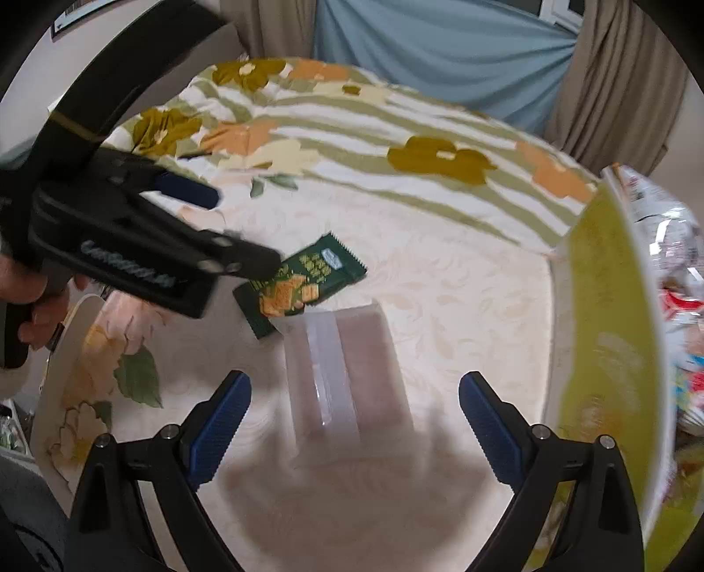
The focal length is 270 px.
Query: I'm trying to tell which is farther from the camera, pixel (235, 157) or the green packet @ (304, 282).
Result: Pixel (235, 157).
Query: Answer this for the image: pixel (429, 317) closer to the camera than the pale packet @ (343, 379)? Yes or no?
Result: No.
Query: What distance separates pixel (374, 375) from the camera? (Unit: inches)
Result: About 5.5 inches.
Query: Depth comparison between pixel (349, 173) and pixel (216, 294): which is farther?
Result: Pixel (349, 173).
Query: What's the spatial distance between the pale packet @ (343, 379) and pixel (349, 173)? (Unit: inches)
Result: About 19.6 inches.
